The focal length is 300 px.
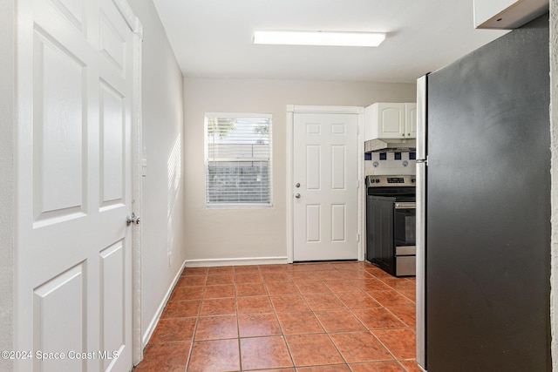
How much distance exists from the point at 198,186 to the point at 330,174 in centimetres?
178

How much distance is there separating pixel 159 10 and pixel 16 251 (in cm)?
226

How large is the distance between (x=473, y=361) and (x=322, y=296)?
1.74m

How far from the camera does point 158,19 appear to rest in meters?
2.47

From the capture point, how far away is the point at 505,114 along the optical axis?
3.62ft

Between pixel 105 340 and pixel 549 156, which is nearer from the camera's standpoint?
pixel 549 156

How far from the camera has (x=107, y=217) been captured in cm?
139

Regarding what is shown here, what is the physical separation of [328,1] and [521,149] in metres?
1.86

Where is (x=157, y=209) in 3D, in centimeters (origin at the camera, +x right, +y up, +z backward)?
(-97, -19, -241)

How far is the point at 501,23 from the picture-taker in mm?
1048

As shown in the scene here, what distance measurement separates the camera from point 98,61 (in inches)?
50.3

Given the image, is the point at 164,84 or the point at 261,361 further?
the point at 164,84

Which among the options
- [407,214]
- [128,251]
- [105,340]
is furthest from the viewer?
[407,214]

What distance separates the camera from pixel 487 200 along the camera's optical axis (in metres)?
1.19

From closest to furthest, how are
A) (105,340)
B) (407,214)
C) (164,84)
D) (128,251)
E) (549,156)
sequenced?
(549,156), (105,340), (128,251), (164,84), (407,214)

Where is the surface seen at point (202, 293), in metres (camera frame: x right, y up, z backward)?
(-0.76, -1.07, -3.02)

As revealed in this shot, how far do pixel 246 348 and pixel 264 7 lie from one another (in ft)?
8.22

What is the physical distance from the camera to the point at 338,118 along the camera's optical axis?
13.6ft

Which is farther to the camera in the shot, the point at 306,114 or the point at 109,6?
the point at 306,114

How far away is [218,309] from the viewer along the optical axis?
262 centimetres

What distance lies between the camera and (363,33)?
2.77 m

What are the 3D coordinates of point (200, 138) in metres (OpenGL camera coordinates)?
(-1.03, 0.63, -3.95)

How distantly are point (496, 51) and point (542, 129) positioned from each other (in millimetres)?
379
